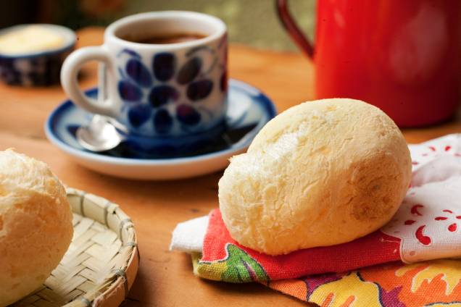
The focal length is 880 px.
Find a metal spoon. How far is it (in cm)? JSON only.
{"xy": [98, 135], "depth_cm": 46.5}
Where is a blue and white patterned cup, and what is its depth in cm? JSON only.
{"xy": [158, 76], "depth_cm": 44.2}
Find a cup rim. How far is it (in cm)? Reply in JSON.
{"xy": [161, 15], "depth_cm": 49.0}
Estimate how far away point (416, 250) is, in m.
0.35
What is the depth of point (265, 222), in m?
0.35
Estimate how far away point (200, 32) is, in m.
0.49
